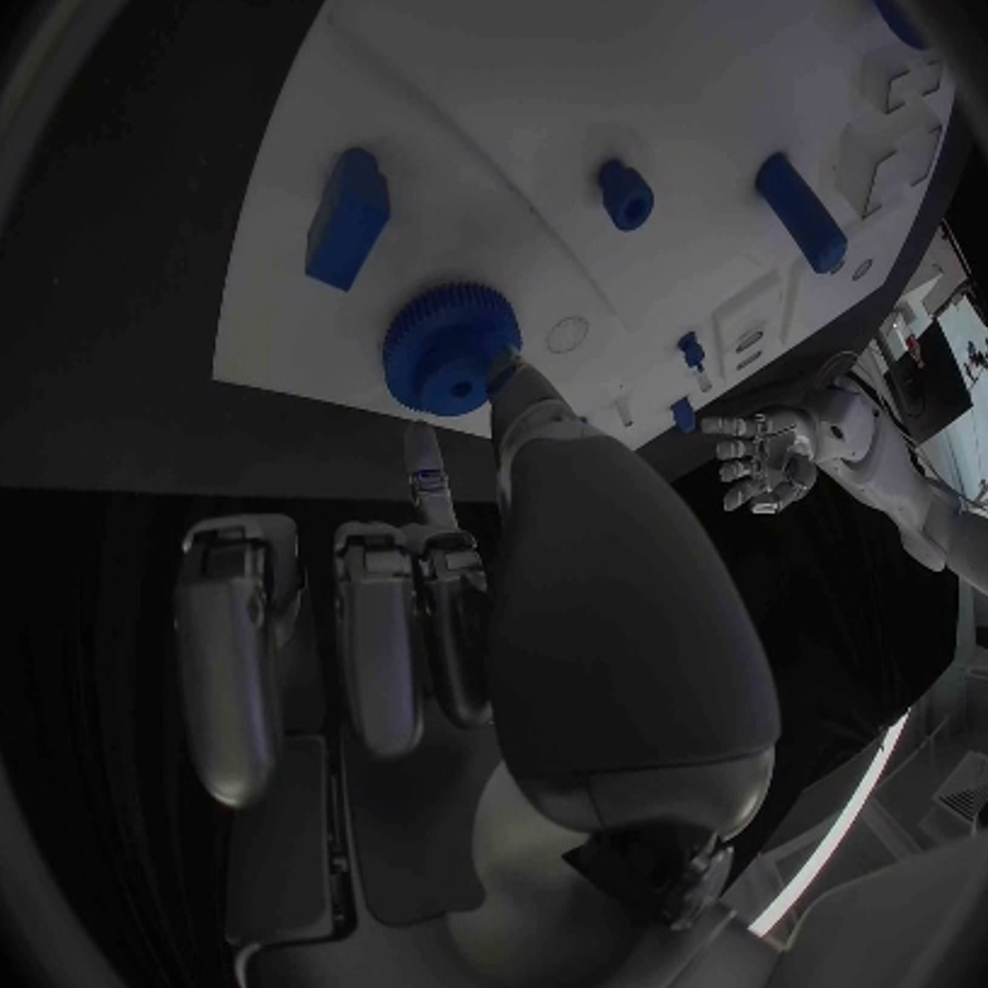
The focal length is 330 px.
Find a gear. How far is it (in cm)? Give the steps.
Location: (449, 347)
Opposite edges: (408, 408), (486, 285)
Size in the image = sqrt((486 - 408)^2 + (408 - 285)^2) = 146 px
Physical size ≈ 5.4 cm
Distance = focal length * physical size / size in the image = 330 * 5.4 / 146 = 12.2 cm
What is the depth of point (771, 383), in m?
0.34
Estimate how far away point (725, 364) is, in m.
0.23
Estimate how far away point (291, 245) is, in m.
0.08
